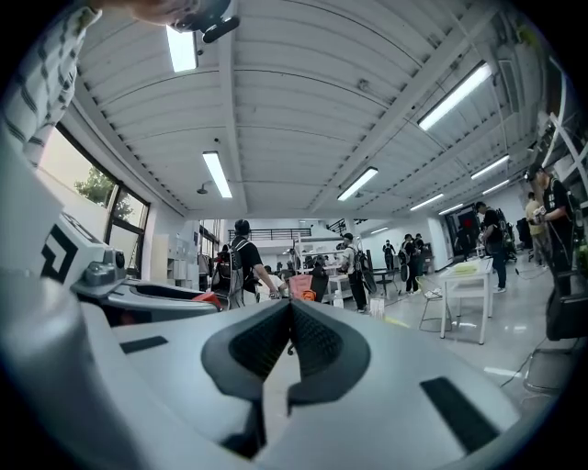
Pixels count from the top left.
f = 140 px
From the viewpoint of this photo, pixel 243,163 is 2.21m away.
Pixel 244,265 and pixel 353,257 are 2.10m apart.
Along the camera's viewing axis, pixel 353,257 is 2.56m out.
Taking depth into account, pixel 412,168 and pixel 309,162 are 2.41m apart.
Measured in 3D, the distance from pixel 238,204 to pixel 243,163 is 1.65m.
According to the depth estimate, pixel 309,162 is 2.33m from the camera.
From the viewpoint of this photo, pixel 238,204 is 3.66m away.
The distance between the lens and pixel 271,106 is 1.30m.
